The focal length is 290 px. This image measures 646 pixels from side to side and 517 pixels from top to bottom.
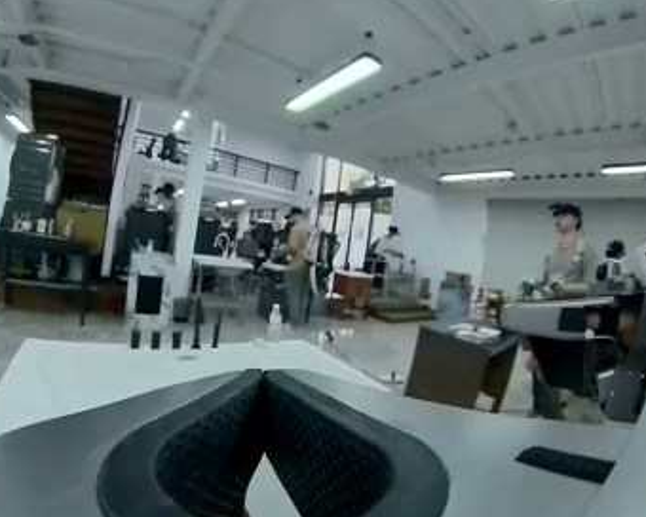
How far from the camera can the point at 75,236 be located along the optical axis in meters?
2.37

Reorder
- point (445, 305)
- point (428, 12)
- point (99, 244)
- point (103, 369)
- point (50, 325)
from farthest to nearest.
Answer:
point (445, 305), point (99, 244), point (50, 325), point (428, 12), point (103, 369)

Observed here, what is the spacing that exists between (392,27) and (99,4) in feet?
7.88

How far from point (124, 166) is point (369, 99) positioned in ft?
10.47

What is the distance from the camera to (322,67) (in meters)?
2.50

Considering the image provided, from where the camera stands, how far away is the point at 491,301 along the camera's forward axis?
18.482 ft

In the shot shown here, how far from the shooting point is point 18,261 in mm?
2090

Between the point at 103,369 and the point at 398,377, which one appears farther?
the point at 398,377

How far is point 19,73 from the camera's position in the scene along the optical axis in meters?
1.69

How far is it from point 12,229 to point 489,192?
7651mm

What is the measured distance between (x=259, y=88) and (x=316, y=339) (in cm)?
315.2

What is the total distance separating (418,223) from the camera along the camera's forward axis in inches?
252.19

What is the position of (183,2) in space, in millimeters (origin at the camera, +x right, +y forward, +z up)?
(-980, 1542, 1985)

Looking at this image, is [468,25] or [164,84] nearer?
[468,25]

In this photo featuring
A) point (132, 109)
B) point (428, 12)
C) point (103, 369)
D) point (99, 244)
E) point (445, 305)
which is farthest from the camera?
point (445, 305)

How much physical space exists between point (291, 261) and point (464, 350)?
248.9 cm

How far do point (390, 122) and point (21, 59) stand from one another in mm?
4713

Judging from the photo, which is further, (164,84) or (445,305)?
(445,305)

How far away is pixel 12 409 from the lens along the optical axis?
474mm

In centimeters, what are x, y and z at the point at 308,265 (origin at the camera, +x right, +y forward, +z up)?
(-17.8, 373.0, -8.8)

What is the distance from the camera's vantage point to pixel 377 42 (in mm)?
2068

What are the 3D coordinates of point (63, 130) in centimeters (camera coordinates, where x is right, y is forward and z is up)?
(-360.9, 278.2, 181.1)

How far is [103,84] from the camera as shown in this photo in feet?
7.80
